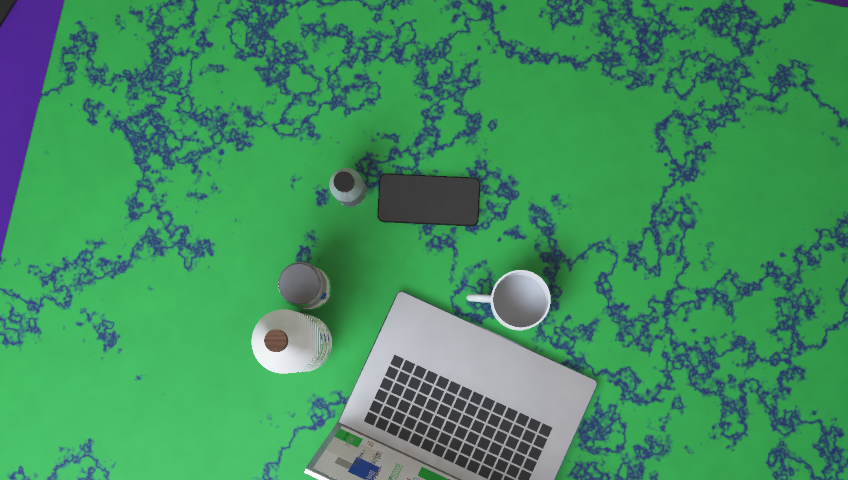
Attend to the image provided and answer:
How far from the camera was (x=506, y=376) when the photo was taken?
85.58 inches

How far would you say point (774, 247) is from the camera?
2.187 m

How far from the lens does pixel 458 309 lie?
2.197m

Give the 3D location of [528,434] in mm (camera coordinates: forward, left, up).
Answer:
(2164, -158, -293)

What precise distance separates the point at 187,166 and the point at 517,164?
0.512 m

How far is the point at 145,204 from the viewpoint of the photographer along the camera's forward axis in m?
2.227

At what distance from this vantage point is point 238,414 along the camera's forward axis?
2195 millimetres

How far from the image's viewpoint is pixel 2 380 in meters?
2.213

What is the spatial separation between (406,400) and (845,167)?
0.759 metres

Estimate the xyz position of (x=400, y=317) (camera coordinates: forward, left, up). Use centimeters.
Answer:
(218.7, 3.6, -11.8)

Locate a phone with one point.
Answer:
(428, 199)

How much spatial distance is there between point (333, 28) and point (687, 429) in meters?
0.823

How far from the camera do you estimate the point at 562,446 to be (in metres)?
2.162

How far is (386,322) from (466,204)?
0.218 meters

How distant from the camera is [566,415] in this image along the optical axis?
2.166 m

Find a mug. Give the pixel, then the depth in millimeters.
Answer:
[518,300], 2190 millimeters
